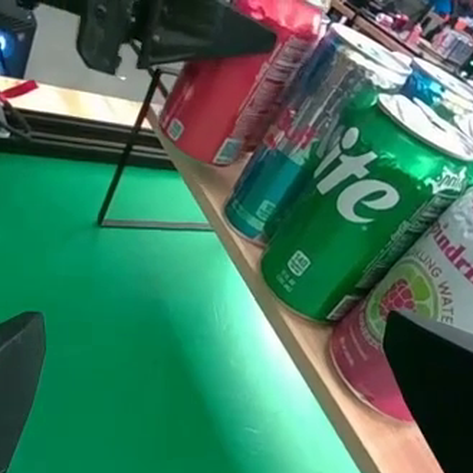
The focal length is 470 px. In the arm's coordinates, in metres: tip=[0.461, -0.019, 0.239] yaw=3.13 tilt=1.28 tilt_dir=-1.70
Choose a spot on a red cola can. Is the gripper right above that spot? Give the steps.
Red cola can: at (223, 99)
Where the gripper would land: below the picture
Offset right in the picture ≈ 0.023 m
Offset up in the picture ≈ 0.215 m
Picture right, in the arm's axes = (cos(yaw), sin(yaw)) = (cos(3.13), sin(3.13)) = (-1.000, 0.012)
Picture up, in the arm's axes = (-sin(yaw), cos(yaw)) = (-0.012, -1.000)
Move = offset right × picture right + offset up × picture up = 0.023 × (-1.000, 0.012) + 0.215 × (-0.012, -1.000) = (-0.026, -0.215) m
Target = tip + move = (0.461, -0.019) + (-0.026, -0.215) = (0.435, -0.234) m
Length of the move = √((-0.026)² + (-0.215)²) = 0.217 m
Lined up (within 0.02 m)? 0.217 ≥ 0.02, so no
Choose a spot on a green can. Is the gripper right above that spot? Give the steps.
Green can: at (387, 184)
Where the gripper would land: below the picture
Offset right in the picture ≈ 0.088 m
Offset up in the picture ≈ 0.114 m
Picture right, in the arm's axes = (cos(yaw), sin(yaw)) = (cos(3.13), sin(3.13)) = (-1.000, 0.012)
Picture up, in the arm's axes = (-sin(yaw), cos(yaw)) = (-0.012, -1.000)
Move = offset right × picture right + offset up × picture up = 0.088 × (-1.000, 0.012) + 0.114 × (-0.012, -1.000) = (-0.089, -0.113) m
Target = tip + move = (0.461, -0.019) + (-0.089, -0.113) = (0.372, -0.132) m
Length of the move = √((-0.089)² + (-0.113)²) = 0.144 m
Lined up (within 0.02 m)? 0.144 ≥ 0.02, so no
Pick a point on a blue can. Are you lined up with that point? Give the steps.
Blue can: at (351, 71)
Where the gripper would land: below the picture
Offset right in the picture ≈ 0.074 m
Offset up in the picture ≈ 0.183 m
Picture right, in the arm's axes = (cos(yaw), sin(yaw)) = (cos(3.13), sin(3.13)) = (-1.000, 0.012)
Picture up, in the arm's axes = (-sin(yaw), cos(yaw)) = (-0.012, -1.000)
Move = offset right × picture right + offset up × picture up = 0.074 × (-1.000, 0.012) + 0.183 × (-0.012, -1.000) = (-0.076, -0.182) m
Target = tip + move = (0.461, -0.019) + (-0.076, -0.182) = (0.385, -0.201) m
Length of the move = √((-0.076)² + (-0.182)²) = 0.197 m
Lined up (within 0.02 m)? 0.197 ≥ 0.02, so no
